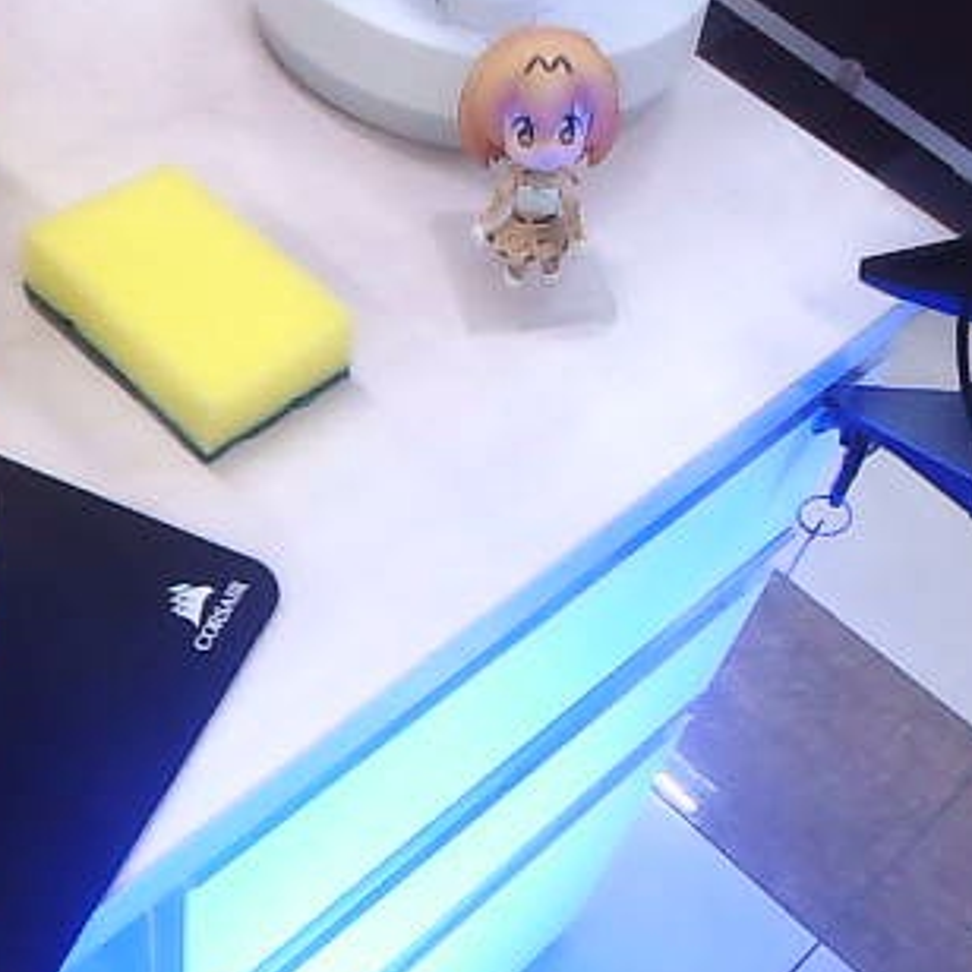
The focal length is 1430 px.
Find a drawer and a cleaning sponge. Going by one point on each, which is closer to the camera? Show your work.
Drawer: at (474, 724), depth: about 55.4 cm
Cleaning sponge: at (184, 304), depth: about 48.5 cm
Depths: 48.5 < 55.4
Closer to the camera: cleaning sponge
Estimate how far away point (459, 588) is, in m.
0.479
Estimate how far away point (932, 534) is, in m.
1.556
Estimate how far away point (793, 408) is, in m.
0.576
